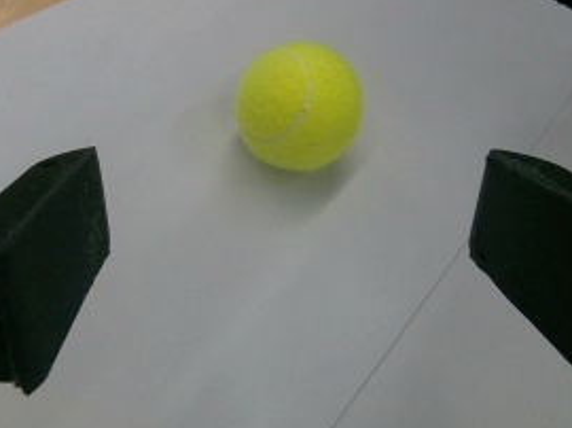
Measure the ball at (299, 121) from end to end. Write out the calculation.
Actual span ≈ 6.2 cm
Endpoints: (299, 43), (299, 170)
Apparent span = 170 - 43 = 127 px
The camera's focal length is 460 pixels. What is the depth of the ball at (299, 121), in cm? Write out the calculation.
Depth = focal length · actual span / apparent span = 460 · 6.2 / 127 = 22.5 cm
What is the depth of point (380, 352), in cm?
21.5
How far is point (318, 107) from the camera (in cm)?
21.4
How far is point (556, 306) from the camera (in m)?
0.081
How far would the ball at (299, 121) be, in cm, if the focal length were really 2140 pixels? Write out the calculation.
Depth = focal length · actual span / apparent span = 2140 · 6.2 / 127 = 104.5 cm
